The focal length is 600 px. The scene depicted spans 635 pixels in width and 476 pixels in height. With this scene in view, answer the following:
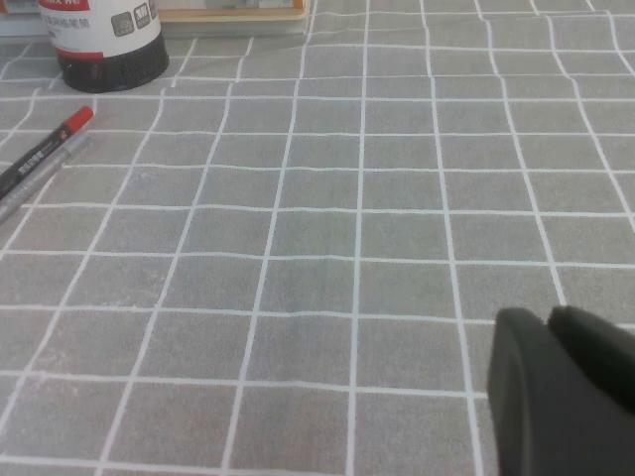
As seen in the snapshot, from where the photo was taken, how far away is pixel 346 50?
0.487m

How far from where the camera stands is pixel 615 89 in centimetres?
42.4

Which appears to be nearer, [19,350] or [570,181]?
[19,350]

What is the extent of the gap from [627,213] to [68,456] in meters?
0.301

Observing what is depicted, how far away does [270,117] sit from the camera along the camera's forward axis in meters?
0.420

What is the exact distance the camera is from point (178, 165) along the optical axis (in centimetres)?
38.5

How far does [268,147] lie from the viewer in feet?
1.292

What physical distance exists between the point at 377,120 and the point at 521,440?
0.361 m

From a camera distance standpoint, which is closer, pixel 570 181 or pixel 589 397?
pixel 589 397

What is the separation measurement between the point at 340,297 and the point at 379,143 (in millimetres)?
137

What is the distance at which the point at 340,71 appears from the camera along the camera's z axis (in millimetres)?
463

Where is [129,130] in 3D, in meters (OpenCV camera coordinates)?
(-0.124, -0.079, 0.417)

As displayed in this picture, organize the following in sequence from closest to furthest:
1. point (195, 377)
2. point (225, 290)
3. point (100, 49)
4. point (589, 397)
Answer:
point (589, 397) < point (195, 377) < point (225, 290) < point (100, 49)

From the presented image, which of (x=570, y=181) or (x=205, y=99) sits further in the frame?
(x=205, y=99)

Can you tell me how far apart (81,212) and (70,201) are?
0.014m

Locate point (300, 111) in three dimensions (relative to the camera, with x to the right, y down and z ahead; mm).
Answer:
(-7, -94, 424)

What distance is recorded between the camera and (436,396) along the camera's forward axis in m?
0.252

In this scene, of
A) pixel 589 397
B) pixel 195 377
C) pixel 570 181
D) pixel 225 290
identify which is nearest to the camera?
pixel 589 397

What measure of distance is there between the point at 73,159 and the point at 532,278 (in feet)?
0.953

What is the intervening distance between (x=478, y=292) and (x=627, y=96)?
22.3 centimetres

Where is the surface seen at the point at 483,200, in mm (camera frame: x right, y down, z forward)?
(99, -25, 343)

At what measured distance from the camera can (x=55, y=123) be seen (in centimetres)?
42.8

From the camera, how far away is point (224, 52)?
49.7 cm
